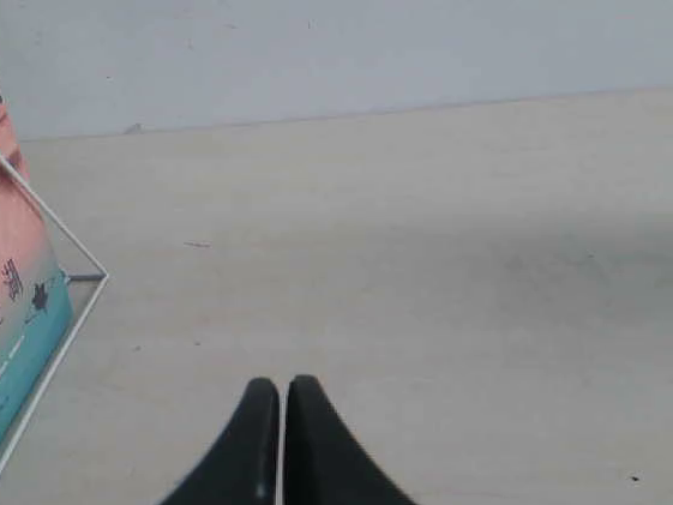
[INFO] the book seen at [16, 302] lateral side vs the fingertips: left
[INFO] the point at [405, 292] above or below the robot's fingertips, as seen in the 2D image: above
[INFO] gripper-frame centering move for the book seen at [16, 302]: left: 157 millimetres, then down: 72 millimetres
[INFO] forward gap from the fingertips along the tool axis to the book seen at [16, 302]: 221 millimetres
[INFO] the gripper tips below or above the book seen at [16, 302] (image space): below
